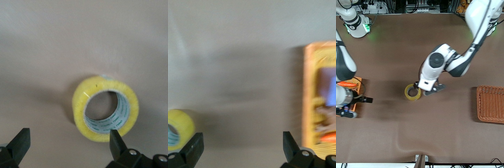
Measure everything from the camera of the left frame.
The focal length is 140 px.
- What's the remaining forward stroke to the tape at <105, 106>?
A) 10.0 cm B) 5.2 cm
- A
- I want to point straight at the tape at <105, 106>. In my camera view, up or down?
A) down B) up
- B
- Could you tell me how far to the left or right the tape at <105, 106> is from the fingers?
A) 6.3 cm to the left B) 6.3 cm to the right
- B
